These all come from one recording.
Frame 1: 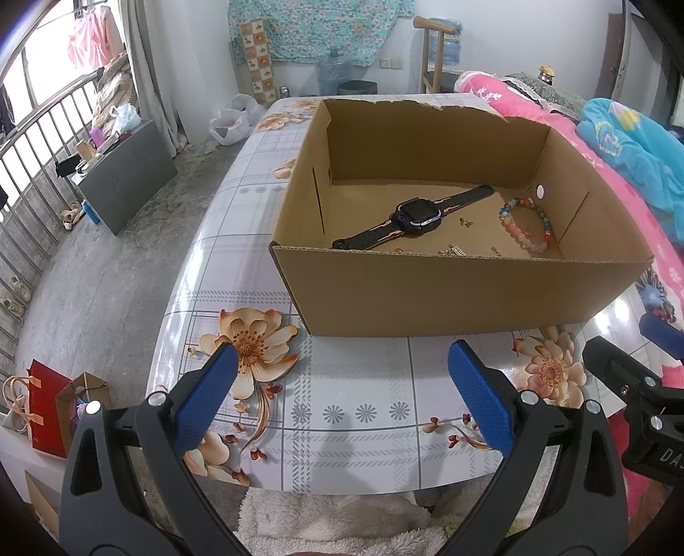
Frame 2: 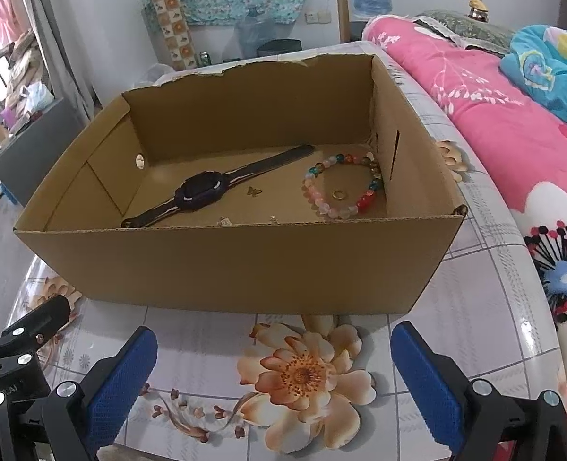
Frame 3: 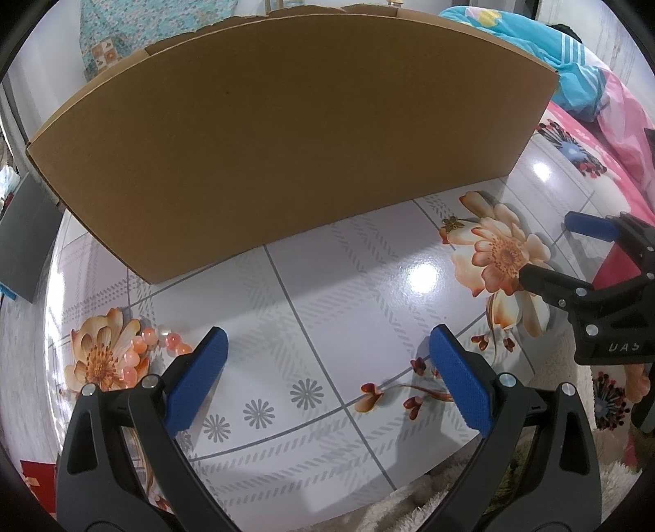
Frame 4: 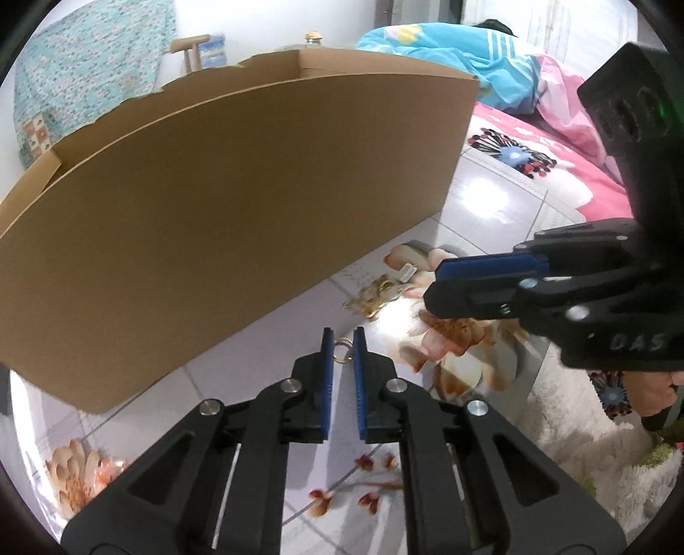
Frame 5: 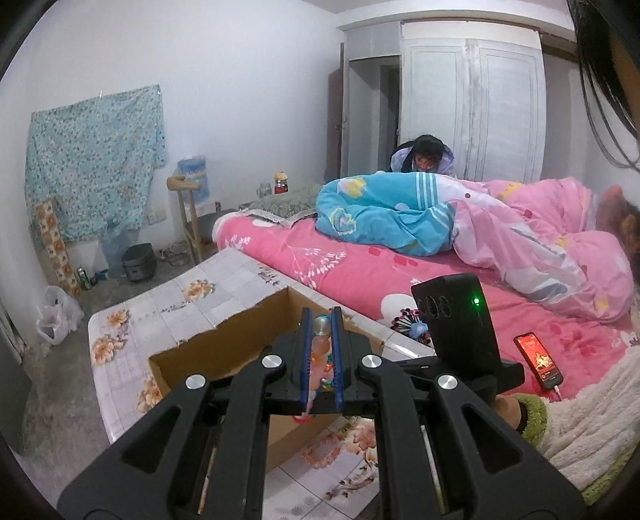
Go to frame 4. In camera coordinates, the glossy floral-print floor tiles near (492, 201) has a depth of 8.1 inches.
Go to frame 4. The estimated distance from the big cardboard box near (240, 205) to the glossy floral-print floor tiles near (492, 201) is 8.5 inches.
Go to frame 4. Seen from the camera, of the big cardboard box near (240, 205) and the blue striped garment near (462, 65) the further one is the blue striped garment.
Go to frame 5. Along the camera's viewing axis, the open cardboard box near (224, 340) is 15.6 inches out.
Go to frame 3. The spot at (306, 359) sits 4.4 inches from the camera.
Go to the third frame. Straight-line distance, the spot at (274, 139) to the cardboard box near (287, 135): 0.2 inches.
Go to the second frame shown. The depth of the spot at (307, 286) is 6.7 inches.
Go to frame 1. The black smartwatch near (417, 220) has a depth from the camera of 10.2 inches.
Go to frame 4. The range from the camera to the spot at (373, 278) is 6.3 inches.
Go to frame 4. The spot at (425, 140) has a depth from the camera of 4.8 inches.
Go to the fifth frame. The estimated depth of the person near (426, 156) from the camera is 52.1 inches.
